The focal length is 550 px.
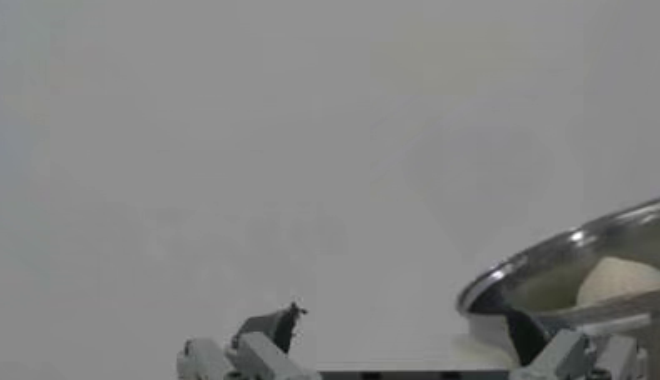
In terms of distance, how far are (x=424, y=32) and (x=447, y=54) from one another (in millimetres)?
40

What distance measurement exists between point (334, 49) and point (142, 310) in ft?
1.295

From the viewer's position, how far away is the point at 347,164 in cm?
67.8

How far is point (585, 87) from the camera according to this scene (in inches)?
26.61

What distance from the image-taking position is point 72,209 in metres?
0.683

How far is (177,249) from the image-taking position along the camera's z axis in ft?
2.233

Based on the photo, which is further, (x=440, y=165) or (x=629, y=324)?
(x=440, y=165)

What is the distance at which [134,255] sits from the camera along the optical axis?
0.681 metres

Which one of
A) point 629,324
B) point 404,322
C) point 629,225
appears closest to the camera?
point 629,324

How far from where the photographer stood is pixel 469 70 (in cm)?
67.8

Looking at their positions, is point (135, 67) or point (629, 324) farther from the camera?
point (135, 67)

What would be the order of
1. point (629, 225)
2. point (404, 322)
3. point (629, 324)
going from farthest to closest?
1. point (404, 322)
2. point (629, 225)
3. point (629, 324)

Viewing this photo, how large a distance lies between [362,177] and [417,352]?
0.227m

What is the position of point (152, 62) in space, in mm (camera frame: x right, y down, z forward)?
(-214, -155, 683)

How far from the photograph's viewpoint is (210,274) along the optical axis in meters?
0.680

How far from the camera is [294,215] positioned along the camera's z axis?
2.226 feet

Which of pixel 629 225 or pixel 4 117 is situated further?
pixel 4 117

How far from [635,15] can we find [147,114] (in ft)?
2.070

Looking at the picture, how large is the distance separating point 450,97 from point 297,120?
0.633ft

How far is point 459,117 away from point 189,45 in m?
0.343

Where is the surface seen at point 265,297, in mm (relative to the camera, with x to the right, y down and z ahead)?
(-77, 131, 678)

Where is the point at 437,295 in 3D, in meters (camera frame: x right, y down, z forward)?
(0.134, 0.131, 0.673)

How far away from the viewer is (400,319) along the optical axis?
26.50 inches
